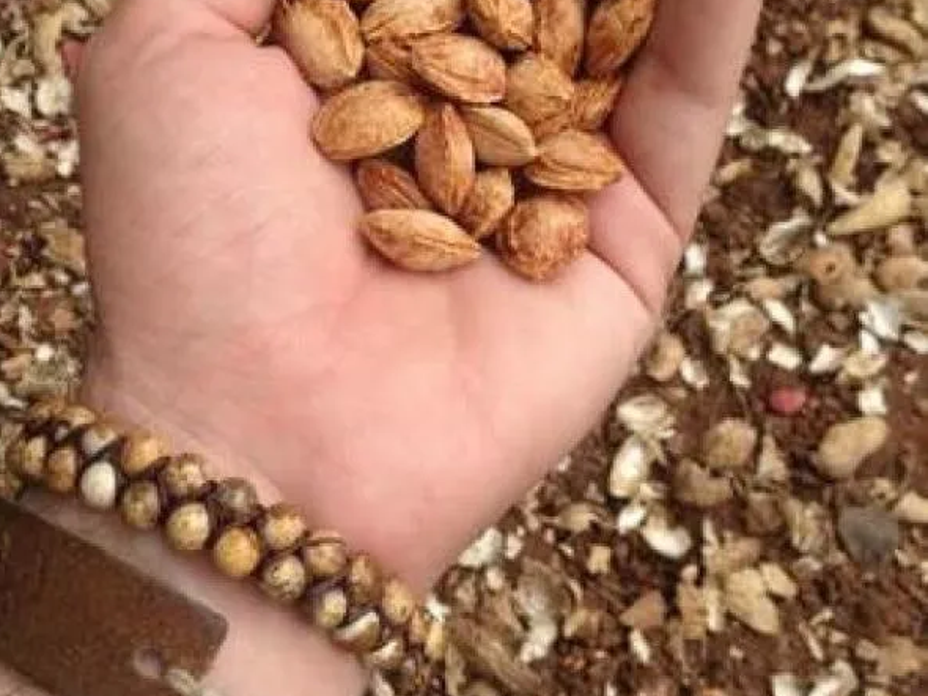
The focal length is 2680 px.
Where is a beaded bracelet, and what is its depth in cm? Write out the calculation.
Pixel: (228, 529)
Endpoints: (27, 419), (442, 646)
Size in the image = √((442 - 27)² + (646 - 419)²) = 473 px
Real size ≈ 8.4 cm
Depth = focal length × real size / size in the image = 2680 × 8.4 / 473 = 47.6 cm
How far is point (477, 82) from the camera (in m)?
0.535
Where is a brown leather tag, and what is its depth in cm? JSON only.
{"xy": [76, 619], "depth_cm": 47.0}
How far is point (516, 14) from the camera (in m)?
0.542
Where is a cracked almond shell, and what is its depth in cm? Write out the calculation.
Pixel: (419, 240)
Endpoints: (360, 225), (478, 254)
Size in the image = √((478 - 360)² + (254 - 225)²) = 122 px
Real size ≈ 2.3 cm
Depth = focal length × real size / size in the image = 2680 × 2.3 / 122 = 50.5 cm
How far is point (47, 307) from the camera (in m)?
0.641
